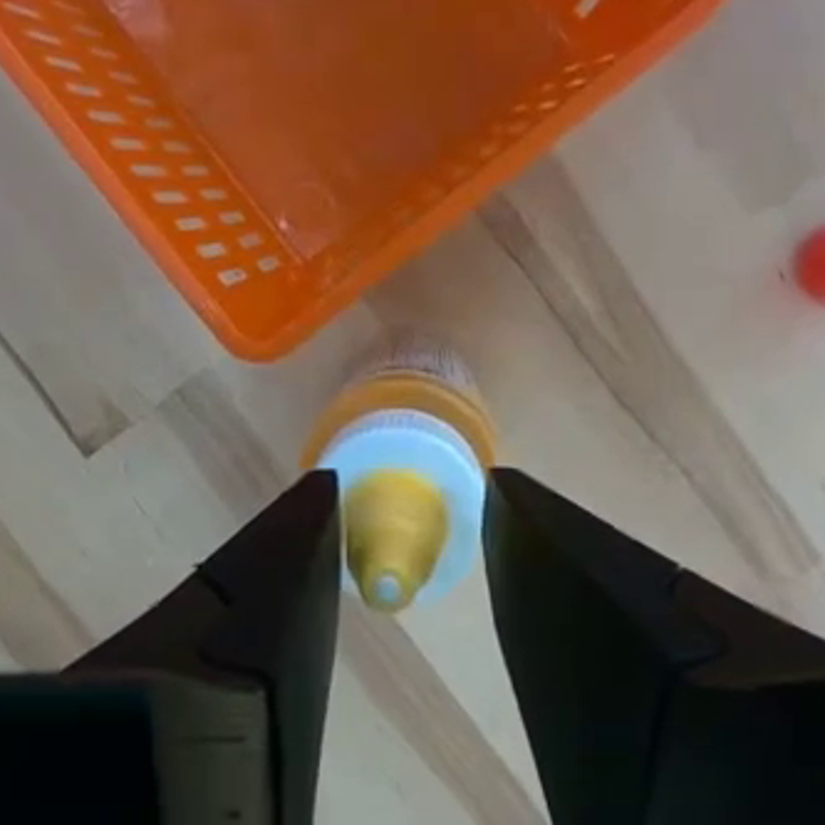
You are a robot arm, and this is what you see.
Operator: Is 0.07 m more than the distance from the fingertips to the orange basket at (298, 85)? Answer yes or no.
Robot: no
Operator: Give the vertical distance between the gripper's pointing direction and the yellow bottle at (402, 432) in the hand-mounted camera view.
Robot: up: 0.012 m
Operator: How far away from the viewer does the yellow bottle at (402, 432) sit?
Robot: 0.104 m
Operator: Tell me the sideways offset of the yellow bottle at (402, 432) relative to the end effector.
Robot: left: 0.004 m
